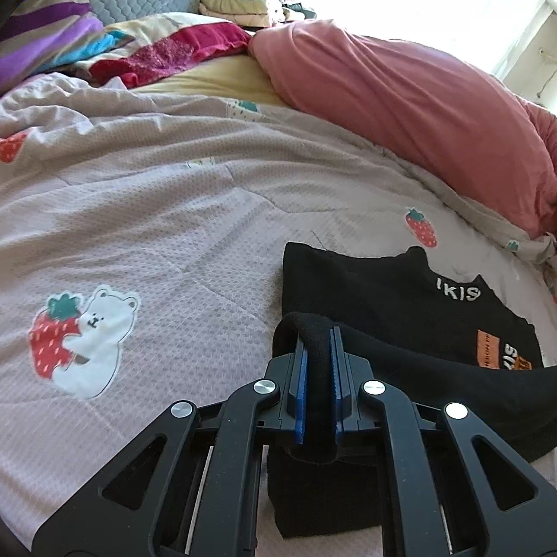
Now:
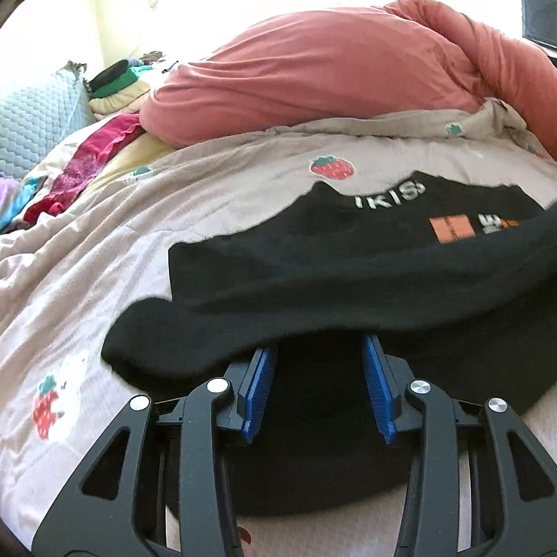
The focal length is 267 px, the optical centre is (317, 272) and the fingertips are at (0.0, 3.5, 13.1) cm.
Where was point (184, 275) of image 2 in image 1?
[296, 282]
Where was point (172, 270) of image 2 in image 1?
[286, 268]
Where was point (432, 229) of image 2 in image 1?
[476, 339]
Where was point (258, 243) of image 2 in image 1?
[371, 288]
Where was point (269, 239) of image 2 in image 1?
[377, 286]
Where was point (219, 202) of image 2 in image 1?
[327, 203]
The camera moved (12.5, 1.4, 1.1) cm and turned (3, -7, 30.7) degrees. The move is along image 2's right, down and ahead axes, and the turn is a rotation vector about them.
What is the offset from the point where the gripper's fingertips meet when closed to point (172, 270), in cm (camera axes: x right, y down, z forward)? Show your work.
In image 1: (286, 268)
Lens distortion: too large to triangulate
Depth ~ 18.9 cm
Right of the camera ~ -11.4 cm
Down from the camera ~ -0.2 cm
Offset = (right, down, depth) - fingertips = (-11.4, -0.2, 18.9) - (0.0, 3.5, 13.1) = (-11.4, -3.7, 5.8) cm
Between the fingers? no
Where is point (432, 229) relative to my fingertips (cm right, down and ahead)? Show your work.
In image 1: (476, 339)
Lens distortion: too large to triangulate
Depth ~ 22.4 cm
Right of the camera ~ 10.5 cm
Down from the camera ~ -3.9 cm
Offset = (right, down, depth) - fingertips = (10.5, -3.9, 22.4) - (0.0, 3.5, 13.1) = (10.5, -7.4, 9.3) cm
Between the fingers? no
